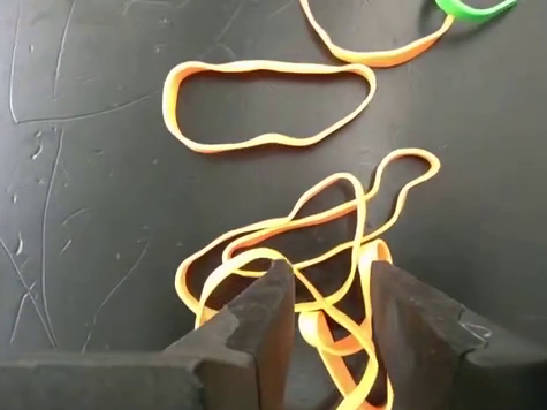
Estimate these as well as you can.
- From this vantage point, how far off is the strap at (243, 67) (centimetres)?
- About 13.2 centimetres.
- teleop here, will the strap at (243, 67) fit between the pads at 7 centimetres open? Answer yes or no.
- Yes.
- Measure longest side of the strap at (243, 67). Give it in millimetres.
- About 72 millimetres.
